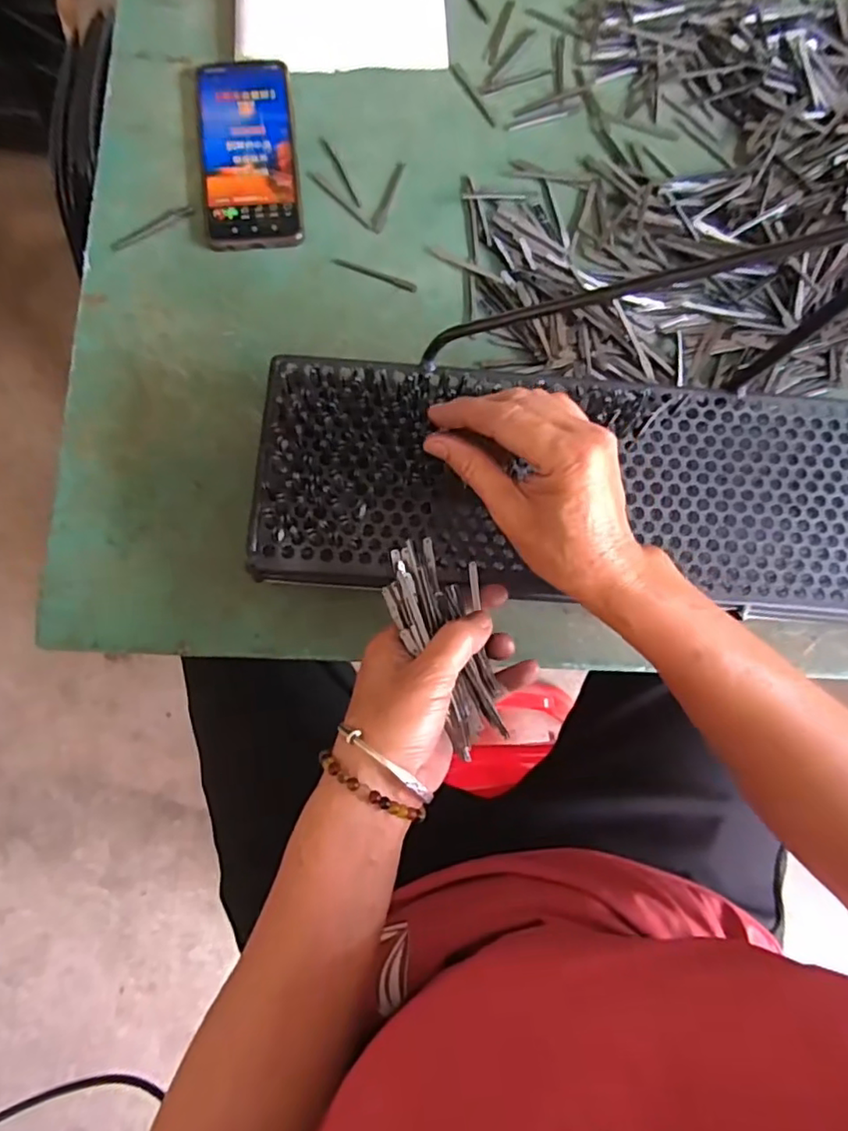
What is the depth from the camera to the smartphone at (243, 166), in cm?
48.0
